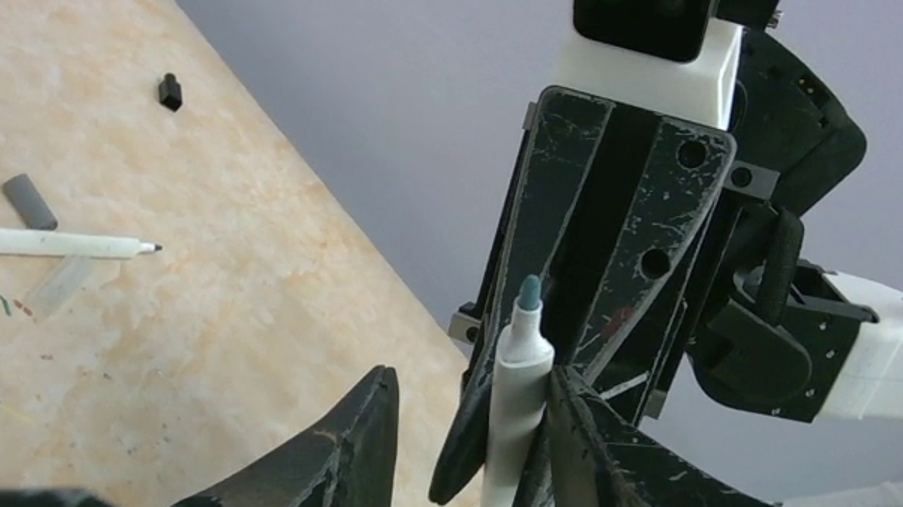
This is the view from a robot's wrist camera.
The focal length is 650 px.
**Question:** How far away from the fingertips is the smooth white cylindrical pen seen at (524, 350)?
**Answer:** 1.8 cm.

